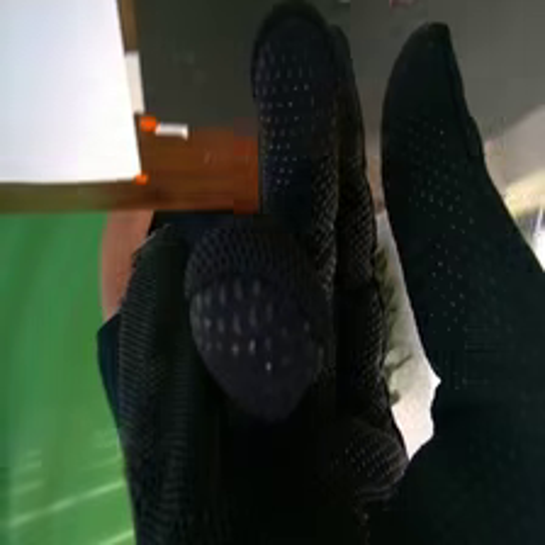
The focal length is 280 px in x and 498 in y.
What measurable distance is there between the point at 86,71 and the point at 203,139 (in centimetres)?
9.0

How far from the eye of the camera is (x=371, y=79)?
8.43 inches

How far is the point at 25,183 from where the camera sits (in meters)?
0.245

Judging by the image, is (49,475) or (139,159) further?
(49,475)

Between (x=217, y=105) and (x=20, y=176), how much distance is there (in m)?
0.180

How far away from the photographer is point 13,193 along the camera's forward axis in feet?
0.839

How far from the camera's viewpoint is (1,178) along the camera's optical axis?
0.773 ft

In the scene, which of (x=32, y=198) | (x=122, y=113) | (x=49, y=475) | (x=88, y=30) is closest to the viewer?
(x=88, y=30)

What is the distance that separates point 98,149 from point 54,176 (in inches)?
2.19

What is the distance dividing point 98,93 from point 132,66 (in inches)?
1.22

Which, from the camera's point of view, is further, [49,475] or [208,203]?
[49,475]

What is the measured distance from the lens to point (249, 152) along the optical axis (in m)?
0.270

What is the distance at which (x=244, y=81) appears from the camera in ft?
0.638

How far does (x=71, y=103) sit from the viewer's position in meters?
0.183

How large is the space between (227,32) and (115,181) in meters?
0.167

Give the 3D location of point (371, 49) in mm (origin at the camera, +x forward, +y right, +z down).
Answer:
(192, 67, -88)

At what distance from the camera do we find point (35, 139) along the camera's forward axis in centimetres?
20.4

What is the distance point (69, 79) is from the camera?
0.168 m

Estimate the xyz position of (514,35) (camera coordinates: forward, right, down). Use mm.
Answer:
(216, 189, -105)

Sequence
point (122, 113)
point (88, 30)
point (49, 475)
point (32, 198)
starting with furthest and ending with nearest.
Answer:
point (49, 475)
point (32, 198)
point (122, 113)
point (88, 30)

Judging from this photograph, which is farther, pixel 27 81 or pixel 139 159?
pixel 139 159

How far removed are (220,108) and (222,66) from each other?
0.031 metres

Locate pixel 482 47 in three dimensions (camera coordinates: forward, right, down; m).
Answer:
(0.216, 0.165, -0.100)
